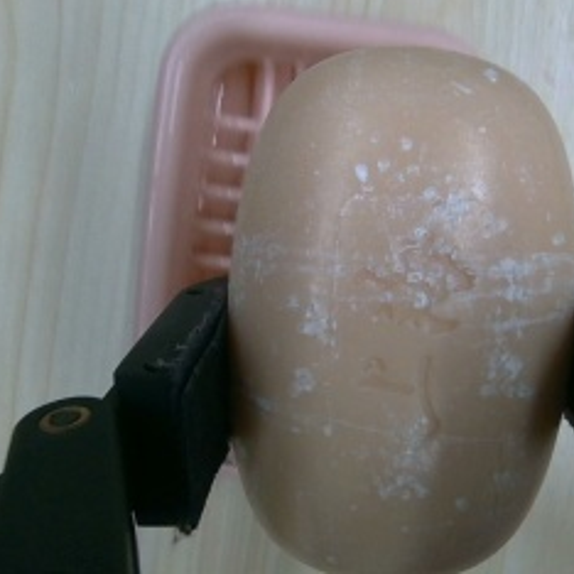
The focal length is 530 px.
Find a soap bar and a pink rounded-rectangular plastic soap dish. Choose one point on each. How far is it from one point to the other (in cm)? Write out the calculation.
Soap bar: pixel (403, 271), depth ≈ 7.2 cm
Pink rounded-rectangular plastic soap dish: pixel (241, 50), depth ≈ 14.4 cm
Gap across the image ≈ 7.1 cm
Depth gap = 14.4 − 7.2 = 7.2 cm
Straight-line distance = √(gap across the image² + depth gap²) = √(7.1² + 7.2²) = 10.1 cm
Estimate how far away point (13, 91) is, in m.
0.162
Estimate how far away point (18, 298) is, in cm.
17.0
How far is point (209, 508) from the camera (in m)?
0.177
